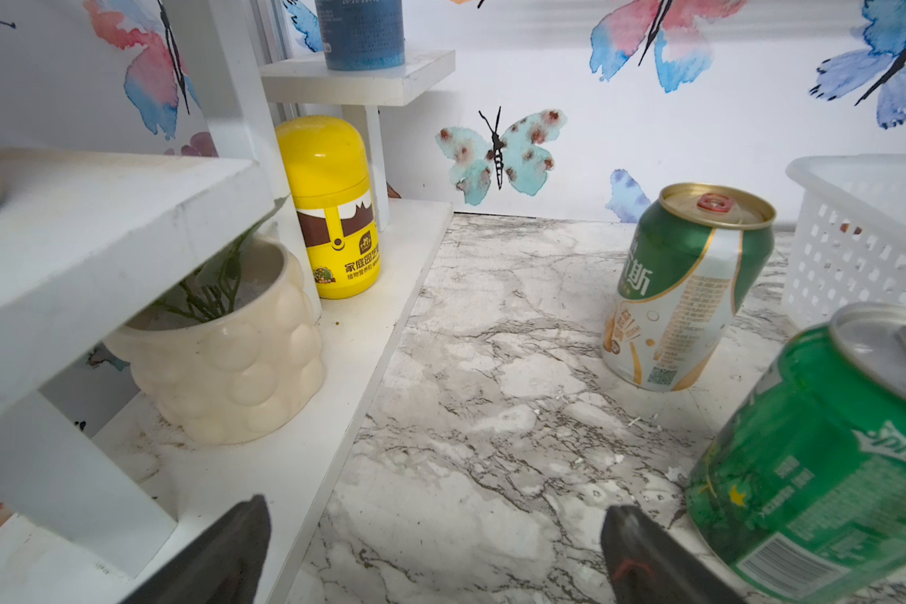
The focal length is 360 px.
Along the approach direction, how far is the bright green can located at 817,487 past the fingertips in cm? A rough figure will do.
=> 2
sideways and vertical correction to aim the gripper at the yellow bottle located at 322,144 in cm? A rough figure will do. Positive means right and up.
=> [-8, +7]
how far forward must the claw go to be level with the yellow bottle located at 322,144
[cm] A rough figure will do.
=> 21
